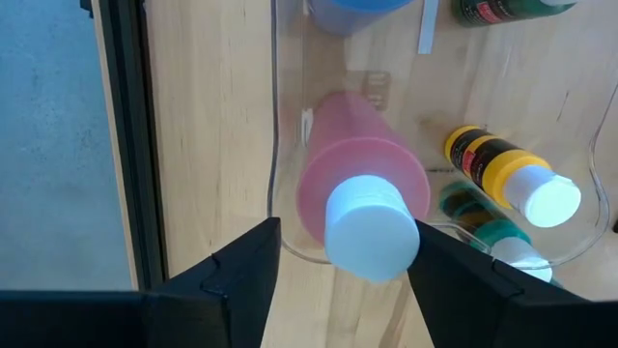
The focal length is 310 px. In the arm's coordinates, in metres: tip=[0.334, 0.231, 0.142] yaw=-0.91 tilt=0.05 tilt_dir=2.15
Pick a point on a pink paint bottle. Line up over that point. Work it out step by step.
Pink paint bottle: at (359, 197)
Where the gripper would land: (340, 231)
Offset right in the picture ≈ 0.005 m
Offset up in the picture ≈ 0.019 m
Picture right, in the arm's axes = (cos(yaw), sin(yaw)) = (cos(-0.91), sin(-0.91)) = (0.614, -0.790)
Picture up, in the arm's axes = (-sin(yaw), cos(yaw)) = (0.790, 0.614)
Move = offset right * picture right + offset up * picture up = 0.005 * (0.614, -0.790) + 0.019 * (0.790, 0.614) = (0.018, 0.008) m
Goal = tip + move = (0.334, 0.231) + (0.018, 0.008) = (0.352, 0.239) m
Distance to move = sqrt(0.018^2 + 0.008^2) = 0.01970 m
Lined up before moving (within 0.02 m)? 0.01970 < 0.02, so yes
